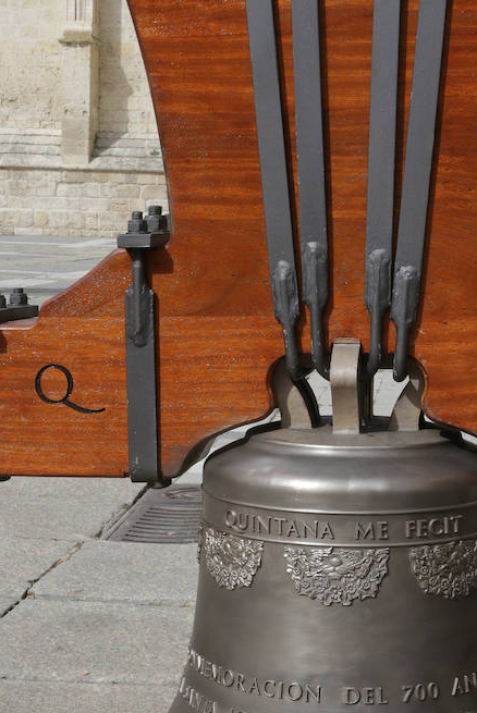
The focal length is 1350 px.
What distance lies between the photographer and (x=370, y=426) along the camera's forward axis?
8.19 feet

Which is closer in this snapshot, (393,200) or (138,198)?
(393,200)

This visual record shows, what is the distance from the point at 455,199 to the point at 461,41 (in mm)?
255

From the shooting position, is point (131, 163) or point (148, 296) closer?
point (148, 296)

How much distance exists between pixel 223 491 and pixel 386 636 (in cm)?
39

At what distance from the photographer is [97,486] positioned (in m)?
6.47

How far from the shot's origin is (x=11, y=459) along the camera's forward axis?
2.47 meters

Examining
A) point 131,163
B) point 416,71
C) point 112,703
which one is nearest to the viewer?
point 416,71

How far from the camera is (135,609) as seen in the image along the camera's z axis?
4.53 metres

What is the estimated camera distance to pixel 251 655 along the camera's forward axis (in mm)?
2427

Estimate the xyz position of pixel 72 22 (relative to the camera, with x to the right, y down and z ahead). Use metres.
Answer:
(-4.30, -8.69, 35.76)

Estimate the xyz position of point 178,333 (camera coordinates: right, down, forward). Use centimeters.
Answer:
(-11, -4, 237)

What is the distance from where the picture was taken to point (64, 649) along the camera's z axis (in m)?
4.11

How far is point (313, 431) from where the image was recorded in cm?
246

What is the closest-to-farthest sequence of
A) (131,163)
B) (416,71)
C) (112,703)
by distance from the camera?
(416,71), (112,703), (131,163)

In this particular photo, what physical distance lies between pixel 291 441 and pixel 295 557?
0.21 m

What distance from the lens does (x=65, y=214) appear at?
35868 mm

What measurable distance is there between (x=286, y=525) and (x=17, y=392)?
21.3 inches

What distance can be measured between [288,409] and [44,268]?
61.6 ft

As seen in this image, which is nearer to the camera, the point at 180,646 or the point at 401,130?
the point at 401,130

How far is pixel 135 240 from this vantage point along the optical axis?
7.60ft

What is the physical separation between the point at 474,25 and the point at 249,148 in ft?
1.37

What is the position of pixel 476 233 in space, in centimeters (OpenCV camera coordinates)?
(40, -21, 226)
